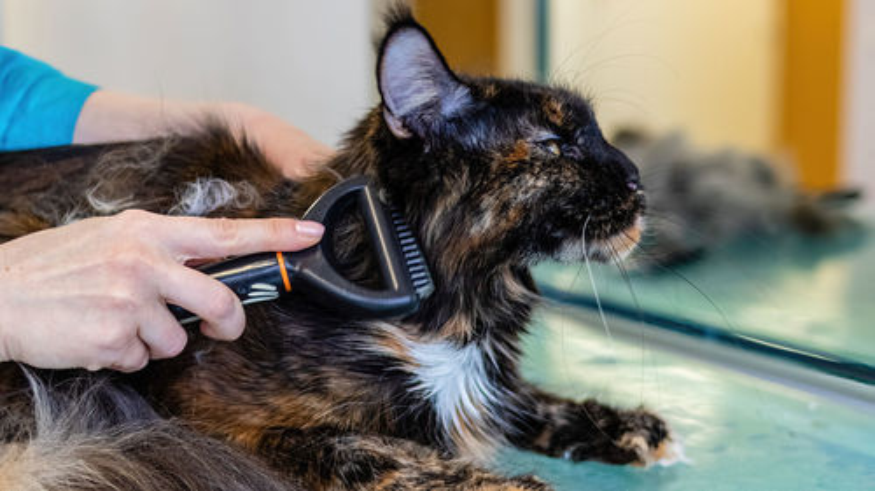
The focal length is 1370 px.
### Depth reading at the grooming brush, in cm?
67.4 cm

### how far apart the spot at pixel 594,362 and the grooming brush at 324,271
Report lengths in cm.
32.8 cm

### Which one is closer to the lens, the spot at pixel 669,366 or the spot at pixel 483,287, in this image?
the spot at pixel 483,287

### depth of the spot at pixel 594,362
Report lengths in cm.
95.0 cm

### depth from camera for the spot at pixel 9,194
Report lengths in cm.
82.3 cm

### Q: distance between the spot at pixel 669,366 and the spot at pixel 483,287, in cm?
24.0 cm

